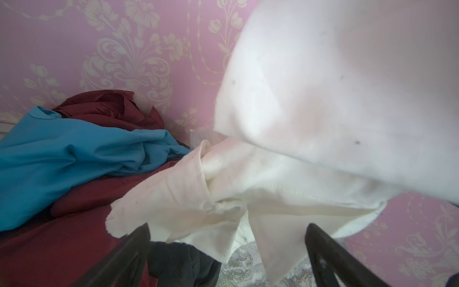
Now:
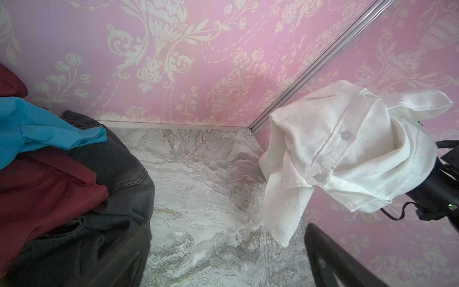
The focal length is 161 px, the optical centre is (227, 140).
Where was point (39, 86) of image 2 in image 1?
[169, 125]
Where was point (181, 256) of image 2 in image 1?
[243, 271]
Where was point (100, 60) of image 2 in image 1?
[206, 111]
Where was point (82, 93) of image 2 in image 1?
[188, 130]
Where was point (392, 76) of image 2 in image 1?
out of view
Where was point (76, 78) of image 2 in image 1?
[189, 121]
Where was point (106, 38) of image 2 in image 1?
[214, 98]
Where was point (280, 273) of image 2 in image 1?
out of view
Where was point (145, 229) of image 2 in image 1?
on the gripper
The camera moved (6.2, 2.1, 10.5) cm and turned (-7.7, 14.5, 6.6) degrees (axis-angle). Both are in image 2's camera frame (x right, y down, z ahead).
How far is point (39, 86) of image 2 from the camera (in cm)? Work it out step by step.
Match in image 1: (169, 125)
Lens distortion: small
With the camera's turn undone = (169, 125) rotated by (7.7, -14.5, -6.6) degrees = (112, 110)
Disparity in x = 112 - 39 = 73 px
Pixels from centre = 112 - 227 = -115 px
Depth = (focal length * move right - pixels from centre * move ahead) / disparity = (161 * 6.2 - (-115) * 10.5) / 73 = (998.2 - (-1207.5)) / 73 = 2205.7 / 73 = 30.2 cm
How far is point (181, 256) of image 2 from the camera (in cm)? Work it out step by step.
Match in image 1: (243, 271)
Lens distortion: small, but non-square pixels can throw off triangulation
Depth by eye ~ 33.9 cm
